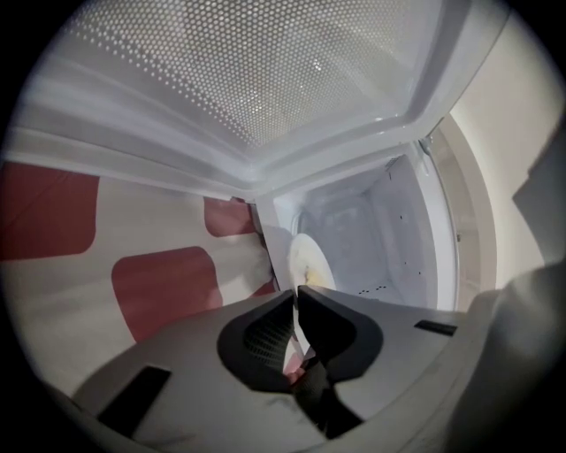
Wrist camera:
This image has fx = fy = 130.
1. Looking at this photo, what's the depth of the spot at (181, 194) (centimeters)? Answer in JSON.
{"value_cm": 10.0}
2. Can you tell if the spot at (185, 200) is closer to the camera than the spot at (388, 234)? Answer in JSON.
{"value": true}
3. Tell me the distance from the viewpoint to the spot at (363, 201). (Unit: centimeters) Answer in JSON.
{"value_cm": 34.5}
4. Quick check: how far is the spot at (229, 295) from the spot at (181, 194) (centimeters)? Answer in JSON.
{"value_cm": 10.8}
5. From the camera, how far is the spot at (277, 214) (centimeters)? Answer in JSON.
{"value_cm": 16.8}
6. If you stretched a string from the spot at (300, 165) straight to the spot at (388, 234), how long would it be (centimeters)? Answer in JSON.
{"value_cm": 30.3}
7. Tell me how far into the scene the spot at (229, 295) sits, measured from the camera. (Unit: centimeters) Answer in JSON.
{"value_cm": 12.1}
